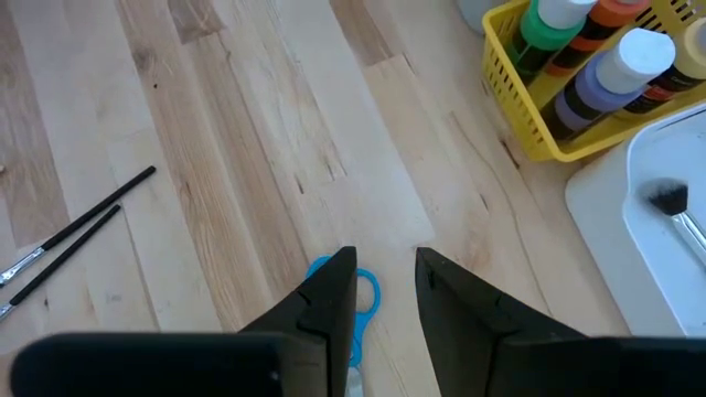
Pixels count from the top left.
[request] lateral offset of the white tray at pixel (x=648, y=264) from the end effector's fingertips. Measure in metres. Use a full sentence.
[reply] The left/right gap between the gripper fingers and the white tray at pixel (x=648, y=264) measures 0.160 m to the right.
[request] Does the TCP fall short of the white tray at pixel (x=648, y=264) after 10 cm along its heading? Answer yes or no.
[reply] No
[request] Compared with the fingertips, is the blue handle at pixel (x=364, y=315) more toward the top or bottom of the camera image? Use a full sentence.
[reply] The blue handle at pixel (x=364, y=315) is closer to the bottom edge than the fingertips.
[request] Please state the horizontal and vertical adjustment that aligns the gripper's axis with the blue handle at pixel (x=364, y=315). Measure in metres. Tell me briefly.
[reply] It's 0.003 m to the left and 0.114 m down.
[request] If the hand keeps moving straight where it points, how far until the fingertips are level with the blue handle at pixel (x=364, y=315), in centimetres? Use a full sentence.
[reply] Ignoring sideways offset, the blue handle at pixel (x=364, y=315) is ahead of the fingertips along the tool axis by 11.7 cm.
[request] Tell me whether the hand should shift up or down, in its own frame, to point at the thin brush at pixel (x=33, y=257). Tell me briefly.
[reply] Move the gripper down.
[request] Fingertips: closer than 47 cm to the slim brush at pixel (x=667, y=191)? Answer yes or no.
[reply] Yes
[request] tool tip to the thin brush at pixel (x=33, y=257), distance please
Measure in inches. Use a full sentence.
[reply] The Euclidean distance from the gripper fingertips to the thin brush at pixel (x=33, y=257) is 12.3 in.
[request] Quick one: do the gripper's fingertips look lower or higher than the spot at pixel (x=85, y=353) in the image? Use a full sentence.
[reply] The gripper's fingertips are higher in the image.
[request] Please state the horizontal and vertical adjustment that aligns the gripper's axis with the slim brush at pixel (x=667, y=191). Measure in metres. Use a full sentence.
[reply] The gripper should go 0.223 m to the right and 0.031 m down.
